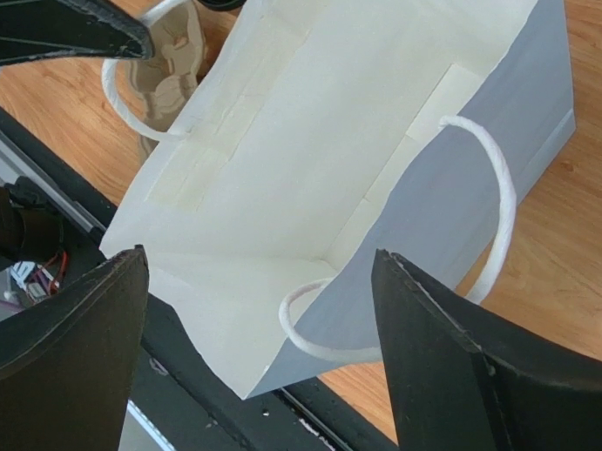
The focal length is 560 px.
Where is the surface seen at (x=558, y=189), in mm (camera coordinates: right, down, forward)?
(195, -28, 440)

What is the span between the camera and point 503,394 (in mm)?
70

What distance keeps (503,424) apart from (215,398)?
1.704 feet

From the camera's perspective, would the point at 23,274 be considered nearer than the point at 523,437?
No

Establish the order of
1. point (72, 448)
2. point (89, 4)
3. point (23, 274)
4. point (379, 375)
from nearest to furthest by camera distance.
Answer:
point (72, 448)
point (89, 4)
point (379, 375)
point (23, 274)

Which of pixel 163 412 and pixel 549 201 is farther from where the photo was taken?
pixel 163 412

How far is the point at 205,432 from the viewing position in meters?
0.556

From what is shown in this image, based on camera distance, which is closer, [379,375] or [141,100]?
[379,375]

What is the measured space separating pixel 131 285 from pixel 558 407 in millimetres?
96

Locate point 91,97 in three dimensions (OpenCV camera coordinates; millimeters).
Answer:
(-259, -159, 669)

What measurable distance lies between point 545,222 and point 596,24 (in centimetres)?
15.6

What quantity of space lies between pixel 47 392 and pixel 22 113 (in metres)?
0.754

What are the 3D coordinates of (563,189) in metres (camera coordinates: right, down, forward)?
(0.198, -0.028, 0.439)

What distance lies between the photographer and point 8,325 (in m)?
0.091

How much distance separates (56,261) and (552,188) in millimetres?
539

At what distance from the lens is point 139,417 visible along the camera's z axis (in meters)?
0.594

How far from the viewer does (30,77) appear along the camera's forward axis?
726 millimetres

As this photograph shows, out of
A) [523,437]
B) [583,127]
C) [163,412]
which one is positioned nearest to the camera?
[523,437]

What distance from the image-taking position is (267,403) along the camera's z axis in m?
0.534

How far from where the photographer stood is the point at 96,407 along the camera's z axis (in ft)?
0.340

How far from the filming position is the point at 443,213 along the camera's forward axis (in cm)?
28.5

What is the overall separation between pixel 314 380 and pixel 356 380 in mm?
47

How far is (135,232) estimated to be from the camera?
0.977ft
